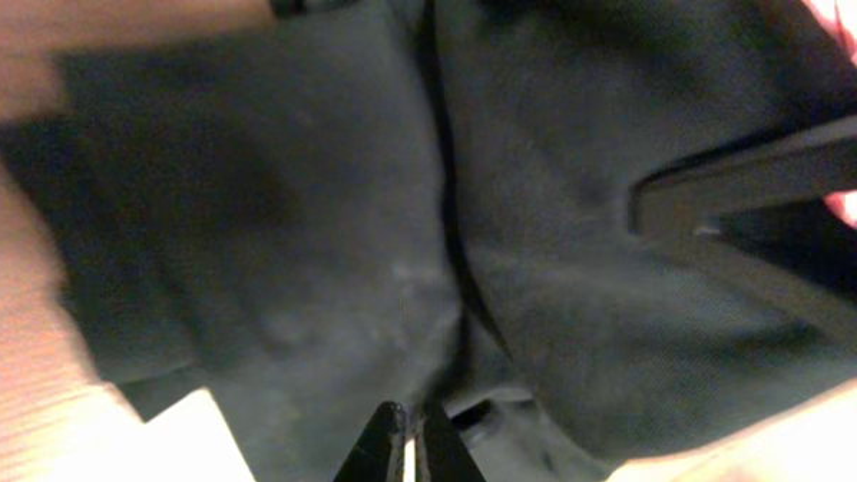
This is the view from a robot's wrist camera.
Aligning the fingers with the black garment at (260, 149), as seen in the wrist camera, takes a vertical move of 1.2 inches up.
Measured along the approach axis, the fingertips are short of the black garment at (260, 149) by 4.2 inches.
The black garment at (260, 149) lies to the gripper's left.
